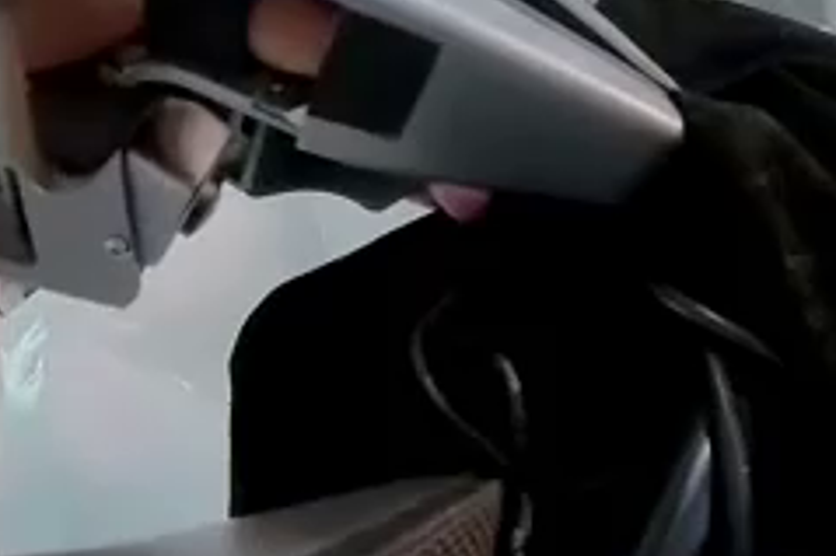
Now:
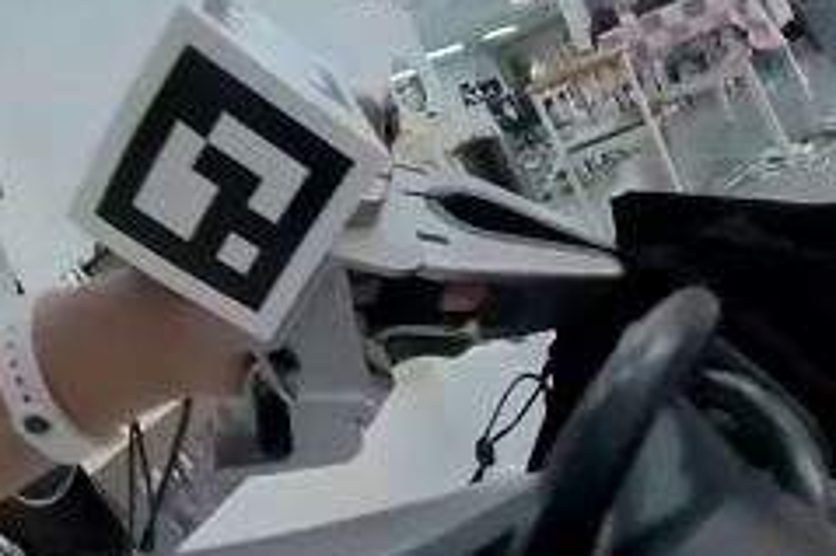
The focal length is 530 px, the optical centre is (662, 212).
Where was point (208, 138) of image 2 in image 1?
moved
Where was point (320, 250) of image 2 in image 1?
moved
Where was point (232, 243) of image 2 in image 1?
moved
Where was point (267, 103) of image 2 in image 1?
moved
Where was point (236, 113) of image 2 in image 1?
moved
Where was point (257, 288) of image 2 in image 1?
moved
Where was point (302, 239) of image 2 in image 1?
moved
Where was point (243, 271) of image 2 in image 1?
moved
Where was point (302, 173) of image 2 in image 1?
moved
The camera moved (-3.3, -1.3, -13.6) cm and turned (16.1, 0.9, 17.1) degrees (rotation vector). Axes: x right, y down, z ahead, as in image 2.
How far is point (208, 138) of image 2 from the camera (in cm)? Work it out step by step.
Match in image 1: it moved, so can't triangulate
Depth ≈ 11.1 cm
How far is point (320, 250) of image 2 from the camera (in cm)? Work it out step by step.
Match in image 1: it moved, so can't triangulate
Depth ≈ 13.1 cm
